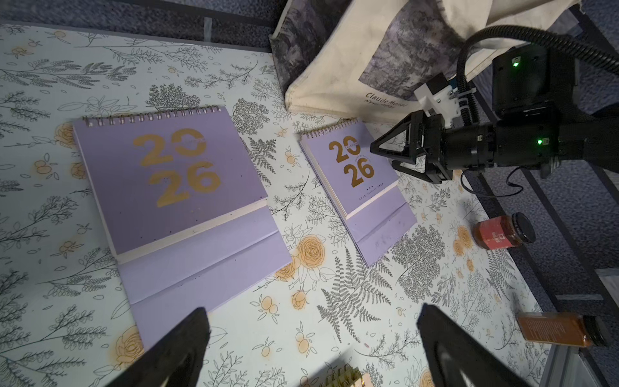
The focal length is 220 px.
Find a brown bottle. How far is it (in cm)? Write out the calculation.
Location: (553, 330)
Opposite edges: (560, 344), (564, 312)
Apparent size = sqrt((564 - 560)^2 + (344 - 312)^2) = 32 px
Physical size: about 5.4 cm
Depth = focal length * physical size / apparent size = 220 * 5.4 / 32 = 37.1 cm
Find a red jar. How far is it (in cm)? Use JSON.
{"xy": [499, 233], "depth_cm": 43.1}
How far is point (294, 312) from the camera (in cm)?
25.5
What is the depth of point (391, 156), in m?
0.33
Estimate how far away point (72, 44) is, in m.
0.25
